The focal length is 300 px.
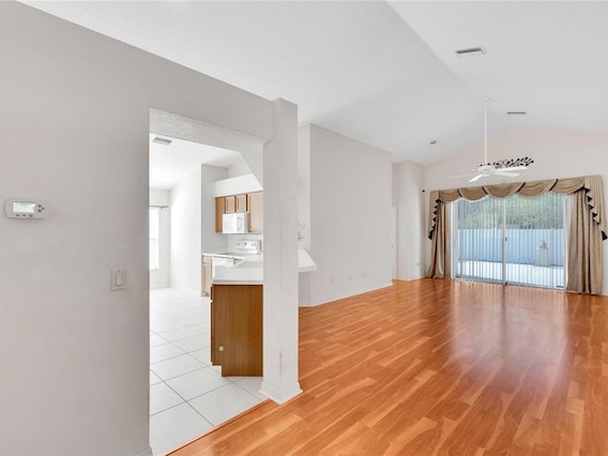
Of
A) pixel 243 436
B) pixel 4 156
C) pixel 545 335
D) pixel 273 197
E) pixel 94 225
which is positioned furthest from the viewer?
pixel 545 335

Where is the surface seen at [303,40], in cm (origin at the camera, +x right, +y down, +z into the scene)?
(-1, -197, 320)

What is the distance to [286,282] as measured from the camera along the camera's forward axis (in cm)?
250

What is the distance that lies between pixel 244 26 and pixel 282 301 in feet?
8.43

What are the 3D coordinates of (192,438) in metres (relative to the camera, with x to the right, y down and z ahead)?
(-0.75, 1.40, 1.99)

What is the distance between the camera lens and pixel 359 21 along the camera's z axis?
10.1ft

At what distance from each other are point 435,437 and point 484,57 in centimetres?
416

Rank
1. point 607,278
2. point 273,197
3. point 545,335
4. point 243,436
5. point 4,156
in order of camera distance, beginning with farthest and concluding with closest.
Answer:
1. point 607,278
2. point 545,335
3. point 273,197
4. point 243,436
5. point 4,156

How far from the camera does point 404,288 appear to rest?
23.6 feet

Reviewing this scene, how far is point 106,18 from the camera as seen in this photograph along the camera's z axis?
8.33ft

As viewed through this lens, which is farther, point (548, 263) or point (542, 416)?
point (548, 263)

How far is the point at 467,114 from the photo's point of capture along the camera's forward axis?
6.14 metres

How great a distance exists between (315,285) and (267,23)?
3943 millimetres

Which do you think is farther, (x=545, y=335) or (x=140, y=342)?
(x=545, y=335)

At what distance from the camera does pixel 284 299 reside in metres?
2.49

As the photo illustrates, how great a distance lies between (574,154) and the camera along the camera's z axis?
6.81 metres

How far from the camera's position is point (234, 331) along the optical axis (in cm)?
288

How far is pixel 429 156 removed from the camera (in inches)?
328

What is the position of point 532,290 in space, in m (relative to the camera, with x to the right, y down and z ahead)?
(5.03, 1.39, 6.99)

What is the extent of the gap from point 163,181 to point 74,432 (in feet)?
21.4

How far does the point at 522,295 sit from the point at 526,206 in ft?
7.38

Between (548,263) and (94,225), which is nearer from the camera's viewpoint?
(94,225)

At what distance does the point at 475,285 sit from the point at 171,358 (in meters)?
7.07
